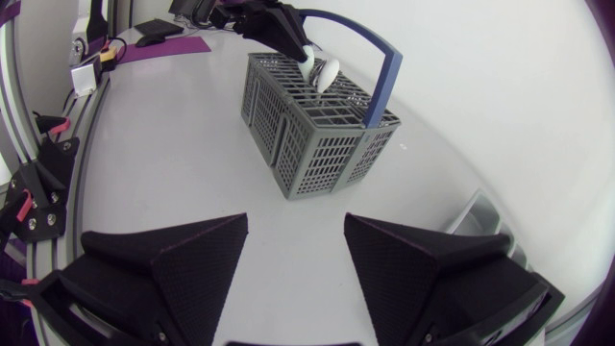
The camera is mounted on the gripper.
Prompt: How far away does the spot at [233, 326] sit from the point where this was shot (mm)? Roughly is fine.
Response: It's 153 millimetres away.

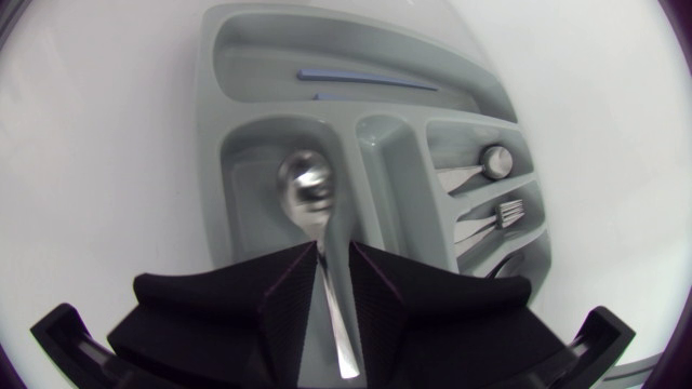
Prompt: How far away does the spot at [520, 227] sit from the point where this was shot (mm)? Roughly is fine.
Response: It's 240 millimetres away.

